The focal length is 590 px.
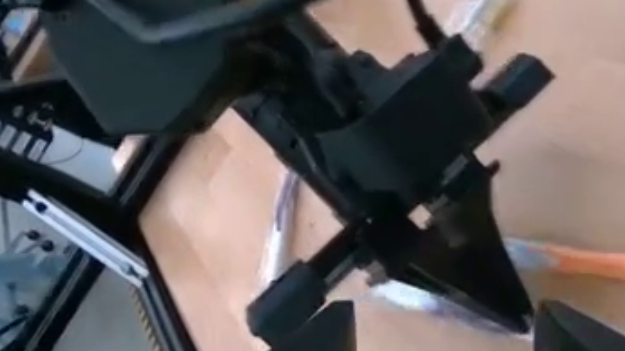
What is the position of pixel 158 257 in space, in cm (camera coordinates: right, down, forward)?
(-15.3, 8.5, 62.0)

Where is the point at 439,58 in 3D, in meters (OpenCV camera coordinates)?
(0.046, -0.042, 0.212)

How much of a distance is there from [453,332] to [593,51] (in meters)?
0.176

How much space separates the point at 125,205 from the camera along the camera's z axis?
705 mm

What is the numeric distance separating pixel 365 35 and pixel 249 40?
30.5cm

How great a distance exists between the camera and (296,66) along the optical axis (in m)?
0.249

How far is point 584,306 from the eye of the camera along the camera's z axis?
0.255 m

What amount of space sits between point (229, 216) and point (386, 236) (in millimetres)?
316

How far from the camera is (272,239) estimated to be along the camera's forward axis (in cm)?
45.6

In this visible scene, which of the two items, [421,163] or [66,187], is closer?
[421,163]

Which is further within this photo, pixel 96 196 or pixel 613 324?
pixel 96 196

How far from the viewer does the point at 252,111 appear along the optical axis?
272mm

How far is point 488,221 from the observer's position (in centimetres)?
25.4

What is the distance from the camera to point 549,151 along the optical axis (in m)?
0.311

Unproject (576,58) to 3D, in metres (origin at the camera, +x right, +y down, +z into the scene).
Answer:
(0.152, -0.068, 0.326)

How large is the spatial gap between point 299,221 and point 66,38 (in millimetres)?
259

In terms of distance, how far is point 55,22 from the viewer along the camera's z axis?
0.226 metres

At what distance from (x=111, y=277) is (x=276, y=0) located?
1.787 ft

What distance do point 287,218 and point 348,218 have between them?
21.3 centimetres

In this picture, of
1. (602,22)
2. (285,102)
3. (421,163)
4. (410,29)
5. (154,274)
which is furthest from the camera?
(154,274)

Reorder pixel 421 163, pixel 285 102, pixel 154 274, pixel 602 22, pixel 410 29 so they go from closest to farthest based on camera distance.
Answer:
1. pixel 421 163
2. pixel 285 102
3. pixel 602 22
4. pixel 410 29
5. pixel 154 274

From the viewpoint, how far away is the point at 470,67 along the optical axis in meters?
0.218

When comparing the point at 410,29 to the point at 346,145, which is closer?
the point at 346,145
